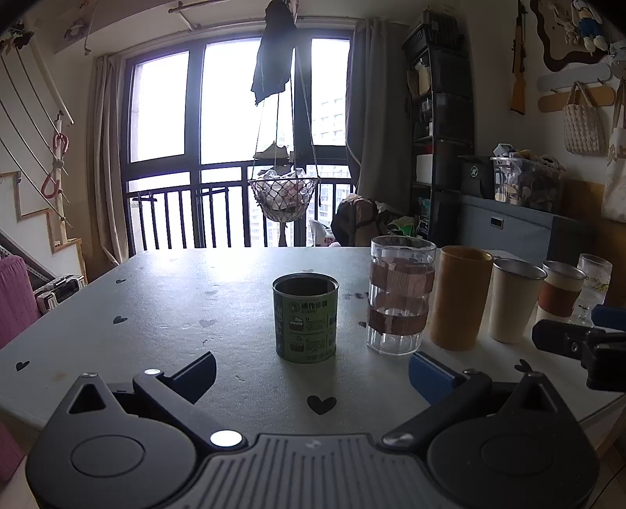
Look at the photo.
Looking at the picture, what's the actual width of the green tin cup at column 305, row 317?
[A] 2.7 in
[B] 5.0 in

[A] 2.7 in

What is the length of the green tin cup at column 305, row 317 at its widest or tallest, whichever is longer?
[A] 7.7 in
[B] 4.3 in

[B] 4.3 in

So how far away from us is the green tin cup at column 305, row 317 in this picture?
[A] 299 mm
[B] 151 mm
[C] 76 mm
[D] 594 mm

[A] 299 mm

